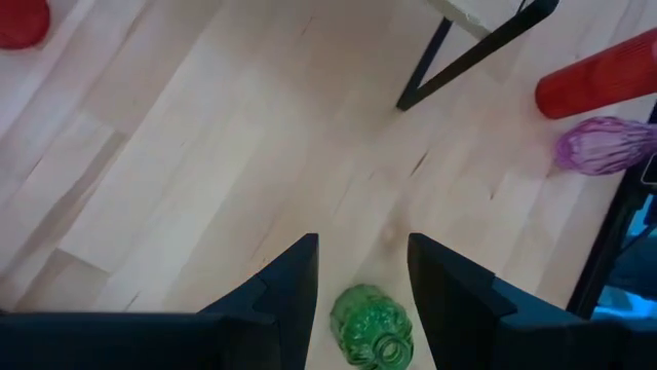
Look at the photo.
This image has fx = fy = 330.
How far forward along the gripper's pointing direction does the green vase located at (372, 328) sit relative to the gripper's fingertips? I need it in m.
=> 0.113
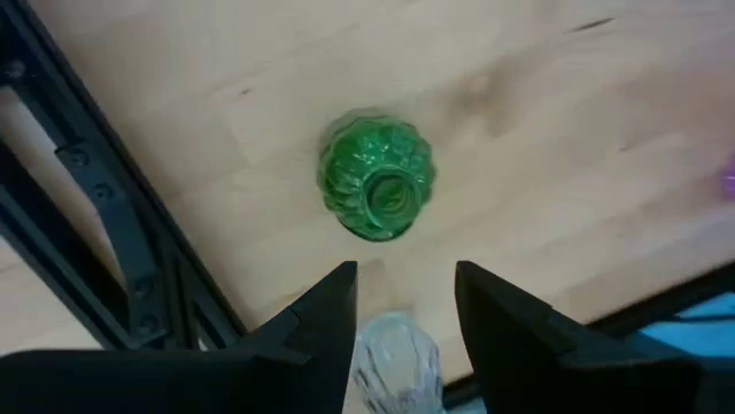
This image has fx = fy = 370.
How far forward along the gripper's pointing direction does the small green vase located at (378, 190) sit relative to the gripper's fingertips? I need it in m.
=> 0.077
